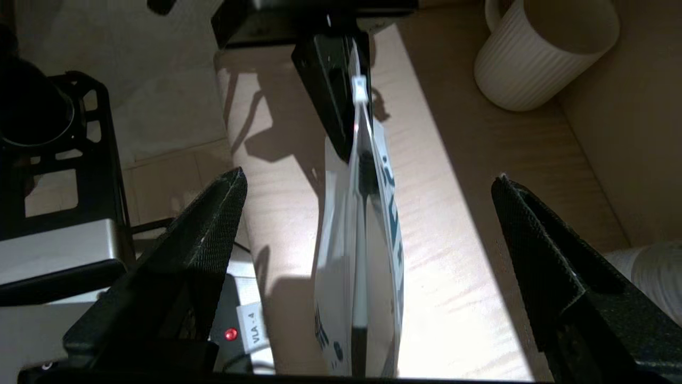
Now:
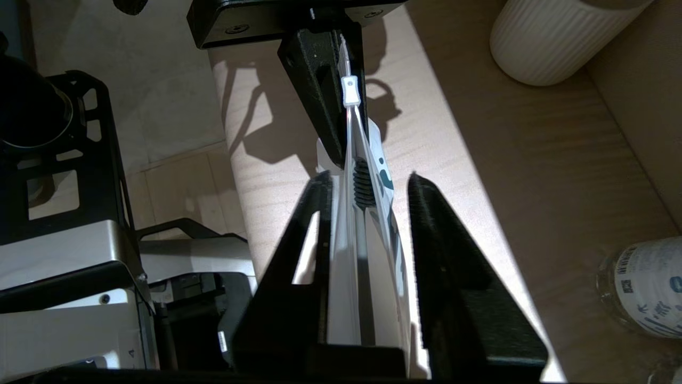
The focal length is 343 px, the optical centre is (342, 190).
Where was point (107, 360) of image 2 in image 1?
hidden
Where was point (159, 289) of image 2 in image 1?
hidden
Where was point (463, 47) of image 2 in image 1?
[450, 72]
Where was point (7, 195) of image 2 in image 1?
[5, 192]
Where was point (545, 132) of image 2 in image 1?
[520, 152]
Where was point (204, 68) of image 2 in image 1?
[195, 70]
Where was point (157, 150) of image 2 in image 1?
[143, 148]
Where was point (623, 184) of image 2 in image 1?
[585, 201]
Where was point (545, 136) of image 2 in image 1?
[520, 156]
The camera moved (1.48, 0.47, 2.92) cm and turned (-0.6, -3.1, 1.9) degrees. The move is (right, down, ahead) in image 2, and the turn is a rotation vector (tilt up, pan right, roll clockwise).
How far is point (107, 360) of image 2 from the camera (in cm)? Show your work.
In image 1: hidden, so can't triangulate
Estimated depth ~ 33.7 cm
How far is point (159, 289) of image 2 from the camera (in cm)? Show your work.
In image 1: hidden, so can't triangulate
Estimated depth ~ 81.6 cm
